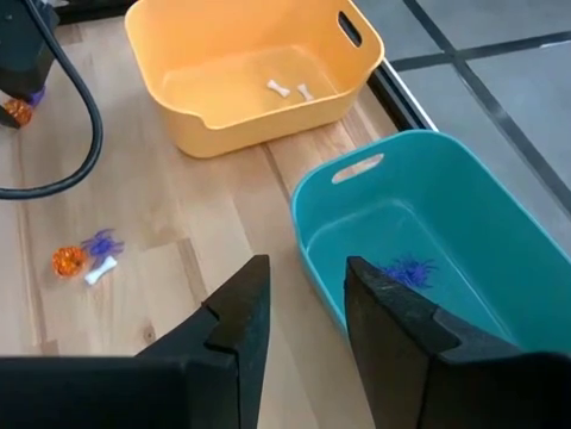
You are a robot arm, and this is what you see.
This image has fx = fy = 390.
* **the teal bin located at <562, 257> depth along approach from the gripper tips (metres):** 0.124
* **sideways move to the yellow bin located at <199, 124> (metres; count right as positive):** -0.070
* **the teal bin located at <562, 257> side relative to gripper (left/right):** right
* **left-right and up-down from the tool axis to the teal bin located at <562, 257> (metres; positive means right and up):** [0.172, -0.057]
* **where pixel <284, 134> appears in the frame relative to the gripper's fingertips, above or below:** above
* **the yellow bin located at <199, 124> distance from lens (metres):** 0.294
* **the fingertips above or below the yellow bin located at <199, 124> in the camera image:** below
